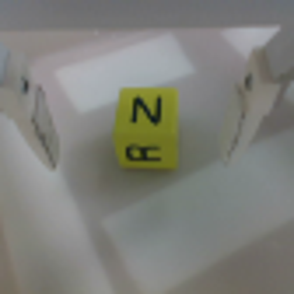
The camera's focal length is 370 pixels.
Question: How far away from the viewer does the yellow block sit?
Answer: Approx. 19.1 cm.

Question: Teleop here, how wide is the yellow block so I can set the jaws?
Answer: Approx. 3.1 cm.

